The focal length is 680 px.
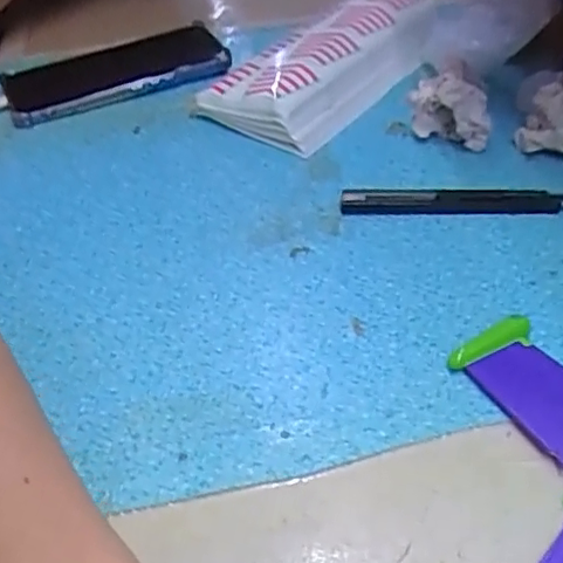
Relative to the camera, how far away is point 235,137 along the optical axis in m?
0.461

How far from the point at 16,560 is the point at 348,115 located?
36.4 cm

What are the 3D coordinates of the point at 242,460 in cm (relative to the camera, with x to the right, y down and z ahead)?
(-1.6, 7.5, 27.9)

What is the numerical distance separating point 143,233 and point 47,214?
0.214 ft

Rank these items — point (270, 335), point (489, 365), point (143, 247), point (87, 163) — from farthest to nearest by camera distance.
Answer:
point (87, 163) > point (143, 247) > point (270, 335) > point (489, 365)

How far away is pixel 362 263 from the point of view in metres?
0.361

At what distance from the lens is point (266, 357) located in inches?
12.57

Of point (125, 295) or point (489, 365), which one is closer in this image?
point (489, 365)

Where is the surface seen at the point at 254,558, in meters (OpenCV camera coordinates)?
(-0.010, 0.104, 0.250)

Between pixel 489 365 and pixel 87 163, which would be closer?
pixel 489 365

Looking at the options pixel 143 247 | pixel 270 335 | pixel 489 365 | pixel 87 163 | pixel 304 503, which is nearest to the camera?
pixel 304 503

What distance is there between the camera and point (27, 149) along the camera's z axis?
0.470m

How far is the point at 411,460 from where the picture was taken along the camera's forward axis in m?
0.275

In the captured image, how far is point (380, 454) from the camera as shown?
277mm

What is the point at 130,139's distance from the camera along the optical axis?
1.546 ft

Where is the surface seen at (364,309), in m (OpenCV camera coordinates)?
(0.042, 0.014, 0.338)

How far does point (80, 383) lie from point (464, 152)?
0.274 meters

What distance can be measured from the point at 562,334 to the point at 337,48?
0.275m

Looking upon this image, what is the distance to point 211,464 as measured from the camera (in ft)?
0.914

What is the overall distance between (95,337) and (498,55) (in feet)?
1.084

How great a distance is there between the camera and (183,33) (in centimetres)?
55.7

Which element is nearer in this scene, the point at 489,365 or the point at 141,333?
the point at 489,365

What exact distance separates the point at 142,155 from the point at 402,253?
0.194 metres
